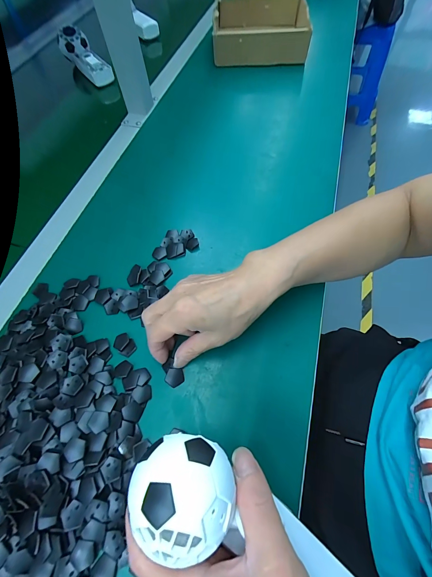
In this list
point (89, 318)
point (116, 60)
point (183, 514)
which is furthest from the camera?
point (116, 60)

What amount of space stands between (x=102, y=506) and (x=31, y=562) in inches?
2.38

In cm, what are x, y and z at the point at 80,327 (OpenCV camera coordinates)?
(-15.3, 4.4, 29.6)

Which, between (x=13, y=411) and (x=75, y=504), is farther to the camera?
(x=13, y=411)

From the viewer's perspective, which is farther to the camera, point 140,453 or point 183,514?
point 140,453

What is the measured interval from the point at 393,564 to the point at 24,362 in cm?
38.8

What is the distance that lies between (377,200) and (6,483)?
425mm

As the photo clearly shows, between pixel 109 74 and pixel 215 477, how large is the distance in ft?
2.314

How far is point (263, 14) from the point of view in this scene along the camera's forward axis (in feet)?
2.090

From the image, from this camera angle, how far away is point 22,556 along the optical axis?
7.91 inches

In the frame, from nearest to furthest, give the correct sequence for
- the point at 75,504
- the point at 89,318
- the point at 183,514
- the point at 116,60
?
the point at 183,514, the point at 75,504, the point at 89,318, the point at 116,60

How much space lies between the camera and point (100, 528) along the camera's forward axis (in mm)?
210

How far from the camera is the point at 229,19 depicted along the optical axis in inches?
25.87

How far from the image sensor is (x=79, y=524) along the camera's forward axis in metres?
0.211

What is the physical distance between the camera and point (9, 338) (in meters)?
0.290

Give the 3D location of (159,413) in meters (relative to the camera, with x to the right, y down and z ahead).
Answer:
(-0.055, 0.121, 0.254)

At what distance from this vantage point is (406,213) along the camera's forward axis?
26.4cm

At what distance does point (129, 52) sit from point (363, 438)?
641 mm

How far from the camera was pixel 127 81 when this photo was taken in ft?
1.518

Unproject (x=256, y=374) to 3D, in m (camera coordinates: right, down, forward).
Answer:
(0.043, 0.090, 0.274)

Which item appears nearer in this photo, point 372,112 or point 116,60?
point 116,60

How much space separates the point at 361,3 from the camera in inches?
49.05

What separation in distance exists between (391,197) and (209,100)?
0.449 meters
